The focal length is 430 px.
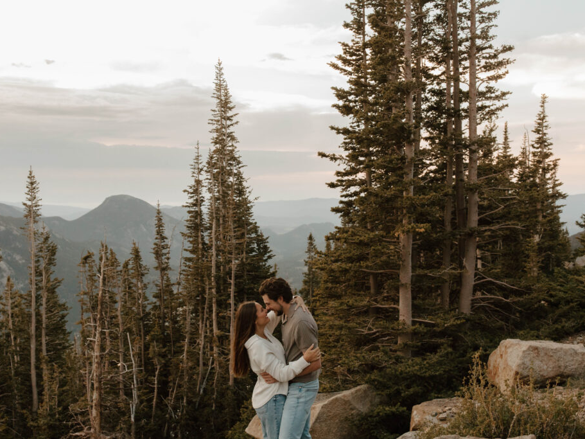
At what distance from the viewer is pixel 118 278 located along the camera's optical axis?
3499cm

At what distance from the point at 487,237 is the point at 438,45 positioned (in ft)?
32.2

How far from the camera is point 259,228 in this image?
132 ft

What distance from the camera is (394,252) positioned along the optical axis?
1656 centimetres

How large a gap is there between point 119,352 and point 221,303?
1356cm

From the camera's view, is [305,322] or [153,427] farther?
[153,427]

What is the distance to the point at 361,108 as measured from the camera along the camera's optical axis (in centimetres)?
2004

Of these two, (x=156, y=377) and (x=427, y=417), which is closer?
(x=427, y=417)

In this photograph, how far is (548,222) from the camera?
37.4 metres

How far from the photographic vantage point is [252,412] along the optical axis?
859 inches

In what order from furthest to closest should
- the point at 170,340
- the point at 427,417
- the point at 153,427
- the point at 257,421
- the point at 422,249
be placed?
the point at 170,340
the point at 153,427
the point at 422,249
the point at 257,421
the point at 427,417

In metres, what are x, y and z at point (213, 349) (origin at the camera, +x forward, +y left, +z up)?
(35.09, 6.49, -10.65)

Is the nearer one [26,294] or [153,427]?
[153,427]

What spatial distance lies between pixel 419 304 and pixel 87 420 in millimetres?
22882

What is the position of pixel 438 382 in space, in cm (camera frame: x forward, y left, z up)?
(1497, -503, -562)

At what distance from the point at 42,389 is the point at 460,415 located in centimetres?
4373

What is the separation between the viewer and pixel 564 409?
20.7 feet

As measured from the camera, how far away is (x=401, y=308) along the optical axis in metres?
16.9

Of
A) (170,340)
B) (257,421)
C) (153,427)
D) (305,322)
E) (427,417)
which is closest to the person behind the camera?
(305,322)

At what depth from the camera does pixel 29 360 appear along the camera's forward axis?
1684 inches

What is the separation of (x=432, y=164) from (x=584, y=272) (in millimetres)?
8596

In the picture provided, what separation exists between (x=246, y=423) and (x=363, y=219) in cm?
1214

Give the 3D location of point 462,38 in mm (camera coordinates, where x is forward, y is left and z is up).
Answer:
(20411, -7923, 8441)
